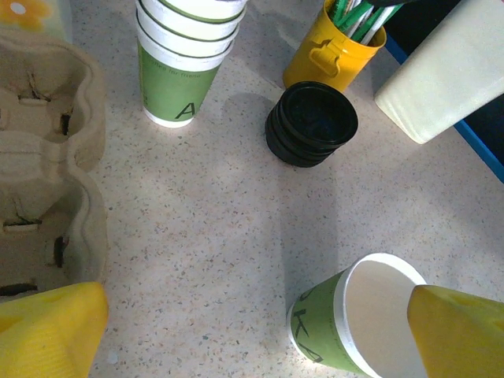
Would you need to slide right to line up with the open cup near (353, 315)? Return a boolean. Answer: True
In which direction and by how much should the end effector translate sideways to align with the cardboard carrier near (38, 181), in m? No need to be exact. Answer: 0.14m left
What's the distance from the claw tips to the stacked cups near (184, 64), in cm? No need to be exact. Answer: 21cm
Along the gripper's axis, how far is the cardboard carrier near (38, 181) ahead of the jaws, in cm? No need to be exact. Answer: 11cm
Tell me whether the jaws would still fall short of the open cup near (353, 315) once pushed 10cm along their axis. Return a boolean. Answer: False
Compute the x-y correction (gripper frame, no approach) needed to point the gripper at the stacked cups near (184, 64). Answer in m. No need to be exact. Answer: 0.06m left, then 0.05m up
